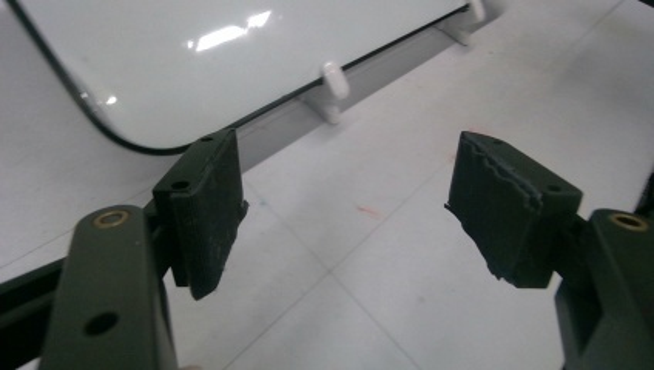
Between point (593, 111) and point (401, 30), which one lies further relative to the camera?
point (593, 111)

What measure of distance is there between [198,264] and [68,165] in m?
0.14

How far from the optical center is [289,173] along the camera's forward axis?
192 millimetres

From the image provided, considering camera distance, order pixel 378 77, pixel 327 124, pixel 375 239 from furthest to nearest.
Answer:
pixel 378 77
pixel 327 124
pixel 375 239

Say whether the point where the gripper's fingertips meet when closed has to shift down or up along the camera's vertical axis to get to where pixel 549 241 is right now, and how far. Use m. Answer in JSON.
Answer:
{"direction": "down", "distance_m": 0.018}

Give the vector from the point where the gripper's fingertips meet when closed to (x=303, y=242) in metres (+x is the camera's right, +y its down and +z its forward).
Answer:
(-0.017, 0.034, 0.063)

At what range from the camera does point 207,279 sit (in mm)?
85

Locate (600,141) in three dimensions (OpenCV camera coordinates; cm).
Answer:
(22.2, -3.6, 26.9)

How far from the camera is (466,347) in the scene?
6.19 inches

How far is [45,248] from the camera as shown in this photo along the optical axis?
146mm

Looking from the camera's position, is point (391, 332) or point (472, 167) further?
point (391, 332)

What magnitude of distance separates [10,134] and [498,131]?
302mm

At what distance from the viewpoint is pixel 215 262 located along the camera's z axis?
0.09 m

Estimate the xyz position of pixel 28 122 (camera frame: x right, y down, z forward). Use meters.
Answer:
(-0.161, -0.034, 0.179)

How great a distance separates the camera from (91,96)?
0.429ft

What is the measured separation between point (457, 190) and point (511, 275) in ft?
0.10

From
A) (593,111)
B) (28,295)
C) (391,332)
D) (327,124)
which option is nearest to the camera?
(28,295)

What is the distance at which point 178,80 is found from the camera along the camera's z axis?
15.0 cm

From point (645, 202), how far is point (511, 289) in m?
0.15

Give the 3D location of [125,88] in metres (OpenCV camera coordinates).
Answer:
(-0.084, -0.040, 0.138)

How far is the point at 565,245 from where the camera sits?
0.08 meters

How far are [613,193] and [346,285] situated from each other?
21.4 cm

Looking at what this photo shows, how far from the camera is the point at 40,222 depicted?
152 mm

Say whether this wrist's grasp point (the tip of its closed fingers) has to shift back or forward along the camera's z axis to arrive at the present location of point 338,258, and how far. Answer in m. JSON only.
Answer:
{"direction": "forward", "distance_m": 0.062}

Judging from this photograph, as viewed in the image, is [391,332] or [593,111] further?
[593,111]

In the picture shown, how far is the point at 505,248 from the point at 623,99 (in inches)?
13.09

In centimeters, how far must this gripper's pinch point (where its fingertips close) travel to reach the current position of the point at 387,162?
10.9
